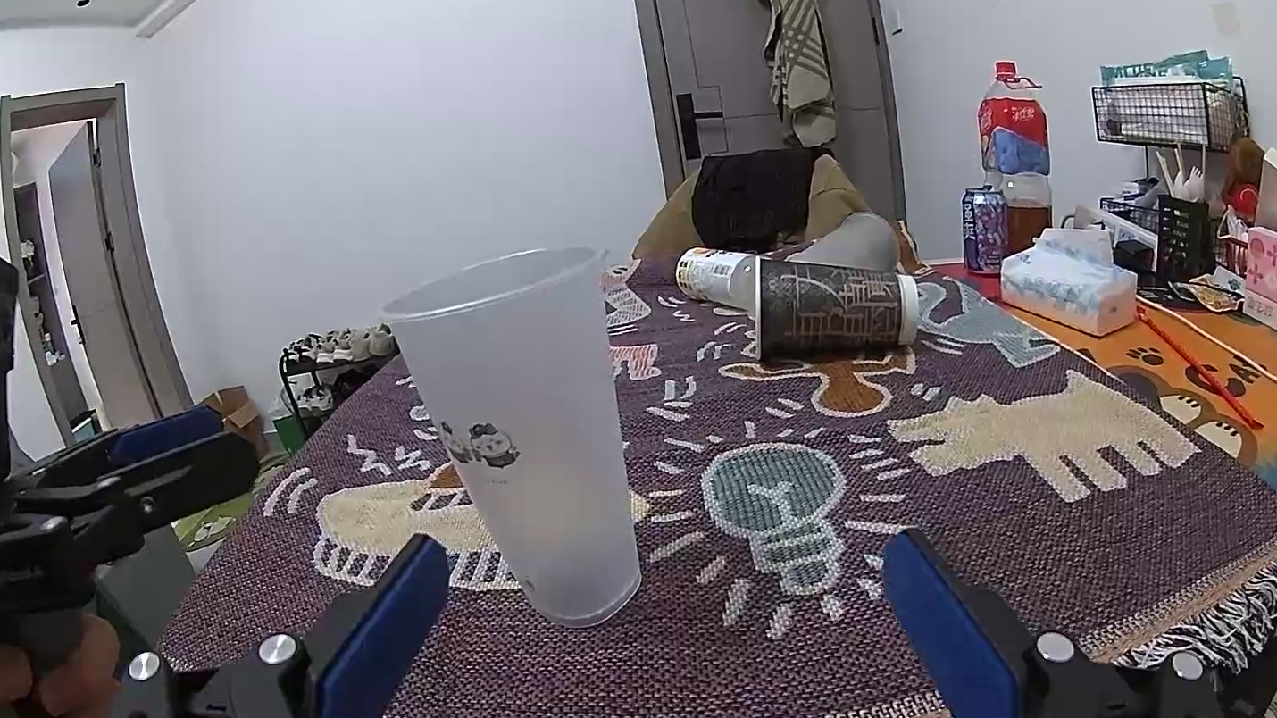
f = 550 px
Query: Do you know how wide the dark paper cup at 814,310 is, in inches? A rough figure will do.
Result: 3
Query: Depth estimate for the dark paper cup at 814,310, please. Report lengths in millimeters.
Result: 426
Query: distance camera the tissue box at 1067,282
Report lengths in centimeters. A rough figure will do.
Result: 43
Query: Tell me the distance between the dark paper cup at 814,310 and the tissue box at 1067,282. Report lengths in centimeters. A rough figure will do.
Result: 28
